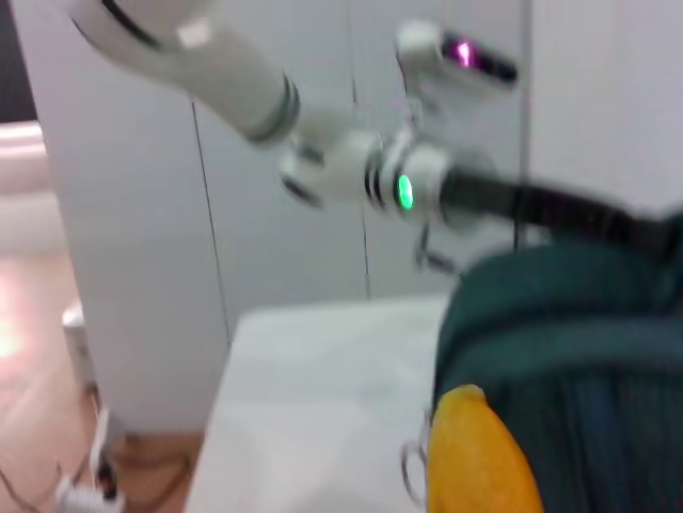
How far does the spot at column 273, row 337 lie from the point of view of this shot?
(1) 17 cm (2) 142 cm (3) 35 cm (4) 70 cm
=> 4
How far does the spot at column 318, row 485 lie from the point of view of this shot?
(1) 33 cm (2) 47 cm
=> 2
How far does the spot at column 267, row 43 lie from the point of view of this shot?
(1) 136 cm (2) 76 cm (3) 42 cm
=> 1
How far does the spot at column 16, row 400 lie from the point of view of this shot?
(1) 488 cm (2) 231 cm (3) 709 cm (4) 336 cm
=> 2
